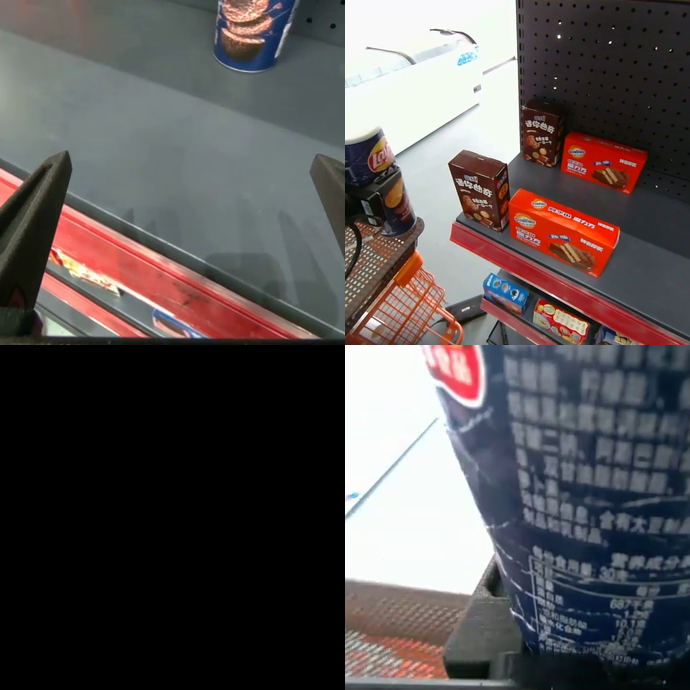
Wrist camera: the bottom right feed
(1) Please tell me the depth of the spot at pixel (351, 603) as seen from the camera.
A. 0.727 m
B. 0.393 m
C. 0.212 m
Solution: B
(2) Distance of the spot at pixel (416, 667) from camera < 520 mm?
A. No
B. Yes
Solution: B
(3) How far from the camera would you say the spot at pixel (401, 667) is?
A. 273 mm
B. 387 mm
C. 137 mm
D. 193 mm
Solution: B
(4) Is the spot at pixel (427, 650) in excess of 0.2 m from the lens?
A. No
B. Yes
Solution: B
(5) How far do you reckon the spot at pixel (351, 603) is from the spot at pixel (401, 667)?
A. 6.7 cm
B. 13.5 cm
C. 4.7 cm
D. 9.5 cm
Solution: D
